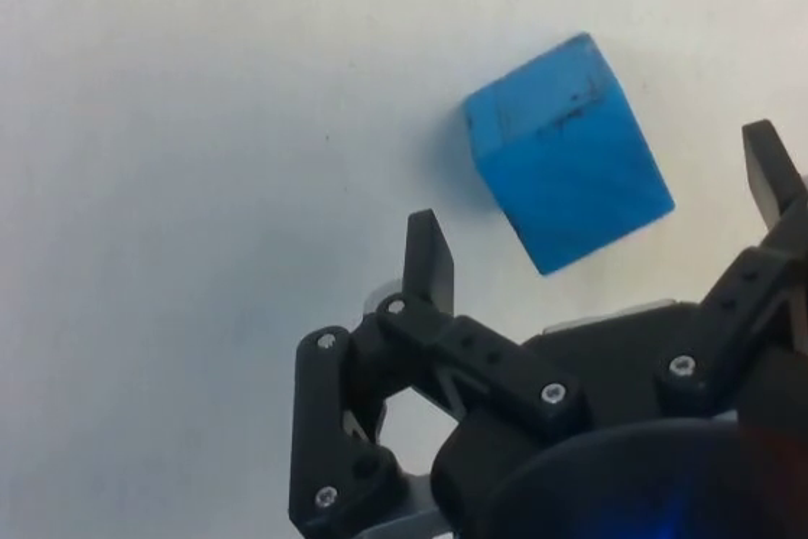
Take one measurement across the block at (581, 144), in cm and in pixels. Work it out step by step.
Real size ≈ 4.6 cm
Opposite edges: (491, 191), (635, 117)
Size in the image = √((635 − 491)² + (191 − 117)²) = 162 px
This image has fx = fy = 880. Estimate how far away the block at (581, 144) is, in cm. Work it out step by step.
Distance = focal length × real size / size in the image = 880 × 4.6 / 162 = 25.0 cm
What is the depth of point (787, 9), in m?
0.298
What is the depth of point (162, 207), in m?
0.324
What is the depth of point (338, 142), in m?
0.315
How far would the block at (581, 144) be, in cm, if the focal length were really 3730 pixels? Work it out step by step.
Distance = focal length × real size / size in the image = 3730 × 4.6 / 162 = 105.9 cm
